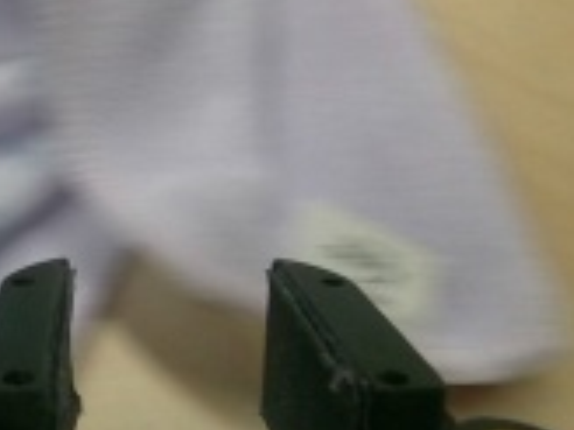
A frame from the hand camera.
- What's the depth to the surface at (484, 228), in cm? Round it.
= 19
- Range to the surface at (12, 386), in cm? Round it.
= 7
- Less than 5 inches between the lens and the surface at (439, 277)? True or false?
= False.
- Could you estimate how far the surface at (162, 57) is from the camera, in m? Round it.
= 0.21
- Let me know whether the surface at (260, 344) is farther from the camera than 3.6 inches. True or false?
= True.
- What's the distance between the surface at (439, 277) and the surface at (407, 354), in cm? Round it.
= 10
